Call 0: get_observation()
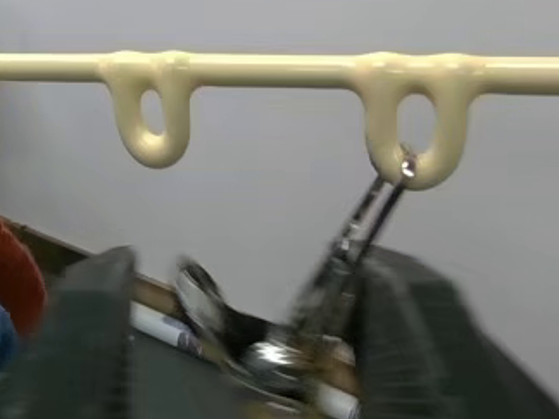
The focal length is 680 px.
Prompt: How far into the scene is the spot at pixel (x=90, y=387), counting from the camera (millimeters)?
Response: 68

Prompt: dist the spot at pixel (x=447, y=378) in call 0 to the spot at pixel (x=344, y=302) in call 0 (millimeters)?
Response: 27

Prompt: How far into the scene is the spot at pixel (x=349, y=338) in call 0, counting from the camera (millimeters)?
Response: 98

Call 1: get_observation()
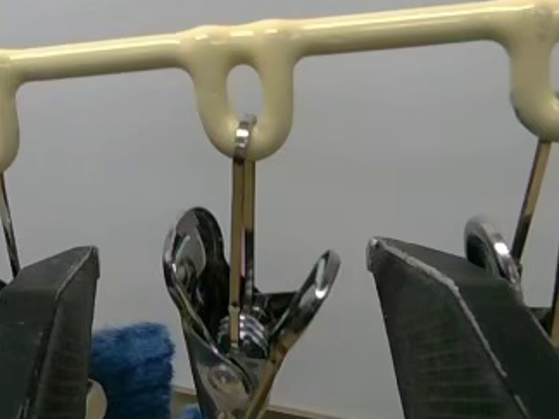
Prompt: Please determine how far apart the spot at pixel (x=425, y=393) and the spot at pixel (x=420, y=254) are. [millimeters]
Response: 20

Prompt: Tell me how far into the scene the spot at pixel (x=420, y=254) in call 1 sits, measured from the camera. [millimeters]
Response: 100

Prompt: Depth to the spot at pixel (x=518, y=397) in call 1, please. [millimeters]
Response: 69

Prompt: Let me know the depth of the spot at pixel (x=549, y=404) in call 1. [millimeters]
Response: 69

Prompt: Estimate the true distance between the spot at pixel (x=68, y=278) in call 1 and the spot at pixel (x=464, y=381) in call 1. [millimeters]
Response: 48

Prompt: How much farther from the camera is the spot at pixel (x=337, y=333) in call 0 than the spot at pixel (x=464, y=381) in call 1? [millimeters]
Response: 22

